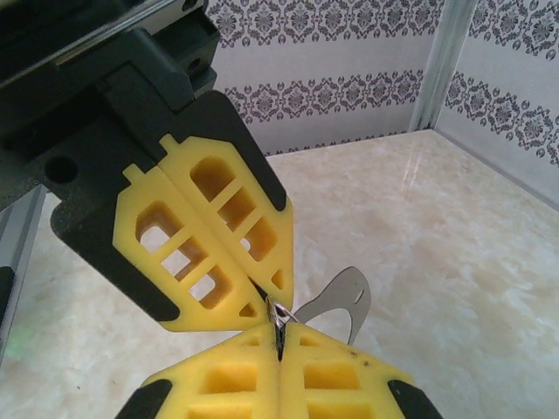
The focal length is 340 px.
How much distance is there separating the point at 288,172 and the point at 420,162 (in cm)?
23.5

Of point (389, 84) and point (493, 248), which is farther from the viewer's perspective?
point (389, 84)

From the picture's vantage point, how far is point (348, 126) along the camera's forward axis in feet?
2.327

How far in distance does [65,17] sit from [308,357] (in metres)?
0.096

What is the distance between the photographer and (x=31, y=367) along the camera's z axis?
0.307 metres

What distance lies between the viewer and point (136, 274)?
0.082 meters

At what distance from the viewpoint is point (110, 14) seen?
0.084 metres

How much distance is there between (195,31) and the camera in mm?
109

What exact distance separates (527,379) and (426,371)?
90 mm

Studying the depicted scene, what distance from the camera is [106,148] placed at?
77 millimetres

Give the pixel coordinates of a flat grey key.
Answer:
[342,301]

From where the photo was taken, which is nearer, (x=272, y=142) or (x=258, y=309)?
(x=258, y=309)

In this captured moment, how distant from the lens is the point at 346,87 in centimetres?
65.5

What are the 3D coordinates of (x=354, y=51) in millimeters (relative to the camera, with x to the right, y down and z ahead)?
(134, -291, 616)

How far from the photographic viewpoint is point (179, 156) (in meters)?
0.084

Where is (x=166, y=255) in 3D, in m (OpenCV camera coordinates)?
(-0.028, 0.010, 0.085)

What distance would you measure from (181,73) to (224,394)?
71 millimetres

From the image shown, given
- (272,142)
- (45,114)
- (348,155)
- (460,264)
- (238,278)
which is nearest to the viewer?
(45,114)
